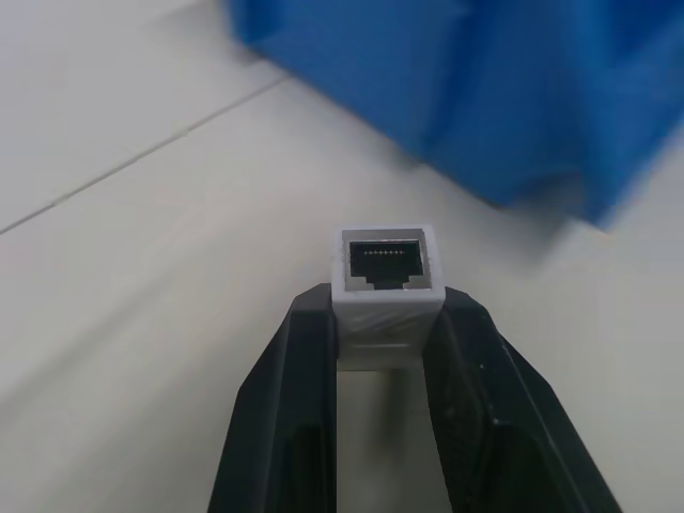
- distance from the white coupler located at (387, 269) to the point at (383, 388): 3.3 cm.
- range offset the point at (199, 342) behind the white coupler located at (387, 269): 2.8 cm.
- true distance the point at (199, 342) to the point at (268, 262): 2.9 cm.
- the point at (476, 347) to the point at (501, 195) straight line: 7.5 cm.
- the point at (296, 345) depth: 6.8 cm.
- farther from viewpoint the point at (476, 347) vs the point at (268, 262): The point at (268, 262).
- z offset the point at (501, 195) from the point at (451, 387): 5.9 cm.
